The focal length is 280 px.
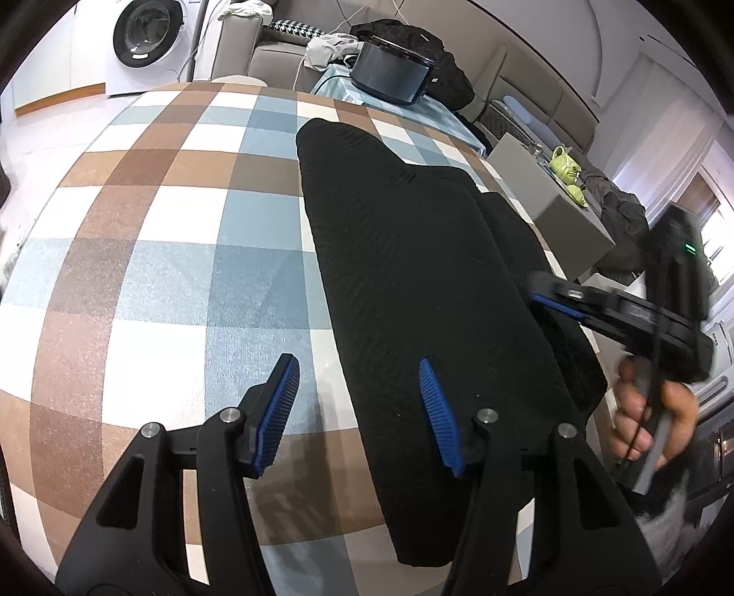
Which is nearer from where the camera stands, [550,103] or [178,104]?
[178,104]

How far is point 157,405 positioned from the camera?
4.96 inches

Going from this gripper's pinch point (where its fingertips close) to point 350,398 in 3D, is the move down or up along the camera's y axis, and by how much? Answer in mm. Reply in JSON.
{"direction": "down", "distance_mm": 38}

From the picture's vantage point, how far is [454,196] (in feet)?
1.033

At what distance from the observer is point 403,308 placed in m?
0.212

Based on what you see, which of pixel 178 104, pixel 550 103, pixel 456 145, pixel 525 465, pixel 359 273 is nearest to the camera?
pixel 525 465

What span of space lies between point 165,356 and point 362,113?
0.531 meters

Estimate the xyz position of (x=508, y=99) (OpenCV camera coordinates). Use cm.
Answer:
(153.4, -190.2, 201.8)

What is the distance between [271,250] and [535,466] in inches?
8.69

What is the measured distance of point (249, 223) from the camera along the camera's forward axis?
8.98 inches

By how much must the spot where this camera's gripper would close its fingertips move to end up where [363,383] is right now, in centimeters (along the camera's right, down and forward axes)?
(0.5, 2.6, 4.5)

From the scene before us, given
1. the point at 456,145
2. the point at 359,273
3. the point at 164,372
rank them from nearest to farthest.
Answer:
the point at 164,372 → the point at 359,273 → the point at 456,145

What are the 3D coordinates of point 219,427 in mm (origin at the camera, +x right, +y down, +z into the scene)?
(-39, 40, 68)

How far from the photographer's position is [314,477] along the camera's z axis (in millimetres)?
141

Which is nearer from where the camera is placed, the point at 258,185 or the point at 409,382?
the point at 409,382

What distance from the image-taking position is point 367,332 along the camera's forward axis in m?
0.194

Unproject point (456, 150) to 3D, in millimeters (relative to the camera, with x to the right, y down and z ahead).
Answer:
(235, -327, 570)

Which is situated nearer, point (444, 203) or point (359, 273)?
point (359, 273)

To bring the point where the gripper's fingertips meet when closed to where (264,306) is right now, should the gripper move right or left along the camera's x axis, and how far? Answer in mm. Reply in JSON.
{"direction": "left", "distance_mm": 64}

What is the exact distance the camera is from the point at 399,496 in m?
0.137

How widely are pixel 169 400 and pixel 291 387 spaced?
9.0 cm

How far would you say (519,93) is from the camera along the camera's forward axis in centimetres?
205.8

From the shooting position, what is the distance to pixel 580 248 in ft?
2.624

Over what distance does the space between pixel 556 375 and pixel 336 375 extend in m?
0.208

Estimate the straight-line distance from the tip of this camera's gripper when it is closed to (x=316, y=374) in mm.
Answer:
60

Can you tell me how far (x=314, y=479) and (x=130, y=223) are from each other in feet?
0.793

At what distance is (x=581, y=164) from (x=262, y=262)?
139.29 inches
